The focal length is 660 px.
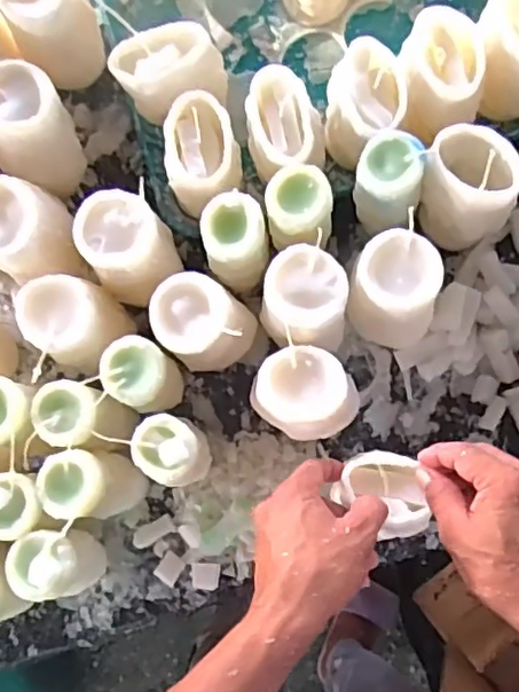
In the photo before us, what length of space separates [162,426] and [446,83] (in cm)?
34.4

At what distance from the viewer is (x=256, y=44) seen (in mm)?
641

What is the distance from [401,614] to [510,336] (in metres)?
0.805

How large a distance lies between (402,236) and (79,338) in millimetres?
260

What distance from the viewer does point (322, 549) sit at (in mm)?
407

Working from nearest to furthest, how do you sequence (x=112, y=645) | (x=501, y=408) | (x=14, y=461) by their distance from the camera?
(x=14, y=461)
(x=501, y=408)
(x=112, y=645)

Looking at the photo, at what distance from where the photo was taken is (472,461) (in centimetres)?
43.6

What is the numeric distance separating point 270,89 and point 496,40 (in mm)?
177

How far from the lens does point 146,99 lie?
0.564 m

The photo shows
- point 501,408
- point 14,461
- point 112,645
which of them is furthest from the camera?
point 112,645

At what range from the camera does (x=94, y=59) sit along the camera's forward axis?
606 mm

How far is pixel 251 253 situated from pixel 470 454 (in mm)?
225

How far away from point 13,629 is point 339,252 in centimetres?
44.5

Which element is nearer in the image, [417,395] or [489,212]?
[489,212]

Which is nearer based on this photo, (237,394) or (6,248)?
(6,248)

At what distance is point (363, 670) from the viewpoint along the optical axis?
0.974 metres

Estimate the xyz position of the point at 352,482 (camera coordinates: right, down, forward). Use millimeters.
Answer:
(69, 102, 482)

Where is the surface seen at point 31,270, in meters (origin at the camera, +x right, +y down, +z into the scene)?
(-0.182, -0.059, 0.542)

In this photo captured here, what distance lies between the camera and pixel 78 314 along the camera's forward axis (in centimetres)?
51.6

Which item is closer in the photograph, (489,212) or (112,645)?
(489,212)

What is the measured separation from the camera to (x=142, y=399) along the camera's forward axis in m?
0.504

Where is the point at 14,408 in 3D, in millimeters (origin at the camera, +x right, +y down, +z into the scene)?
(-188, 49, 510)

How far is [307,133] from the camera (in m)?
0.532
